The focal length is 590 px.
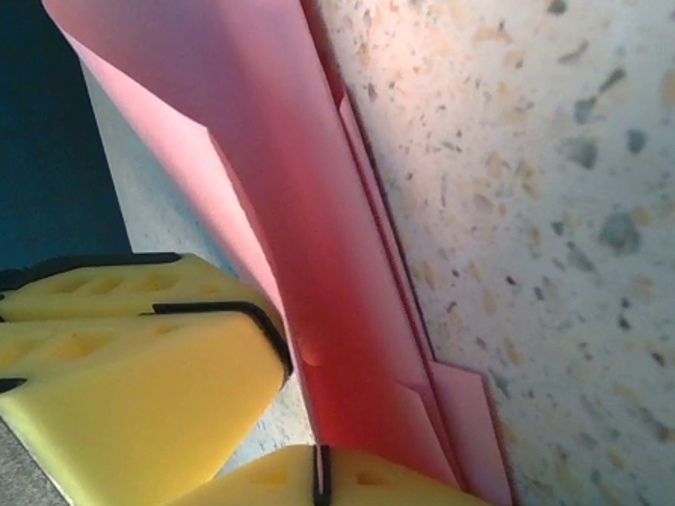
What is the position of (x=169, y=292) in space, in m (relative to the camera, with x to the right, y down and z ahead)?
(-0.032, 0.007, 0.110)

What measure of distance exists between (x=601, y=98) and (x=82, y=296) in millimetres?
102

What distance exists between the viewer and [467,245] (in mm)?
66

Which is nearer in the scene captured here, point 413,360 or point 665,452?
point 665,452

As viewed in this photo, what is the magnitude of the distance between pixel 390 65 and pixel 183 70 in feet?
0.184

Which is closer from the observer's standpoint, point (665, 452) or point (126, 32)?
point (665, 452)

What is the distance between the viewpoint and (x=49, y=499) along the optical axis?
8.4cm

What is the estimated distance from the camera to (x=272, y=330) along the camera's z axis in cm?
10.2

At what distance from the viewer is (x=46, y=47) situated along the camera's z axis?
0.542m

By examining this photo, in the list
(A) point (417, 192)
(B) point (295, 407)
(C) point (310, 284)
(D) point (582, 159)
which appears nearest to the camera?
(D) point (582, 159)

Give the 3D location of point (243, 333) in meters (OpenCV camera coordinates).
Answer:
(-0.015, 0.013, 0.094)

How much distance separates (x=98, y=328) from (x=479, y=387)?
63 millimetres

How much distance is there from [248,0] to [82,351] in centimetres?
6.2

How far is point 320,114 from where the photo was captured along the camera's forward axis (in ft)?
0.274

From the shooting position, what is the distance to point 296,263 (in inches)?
3.78

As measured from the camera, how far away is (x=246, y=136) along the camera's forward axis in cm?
10.1

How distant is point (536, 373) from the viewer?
61 mm
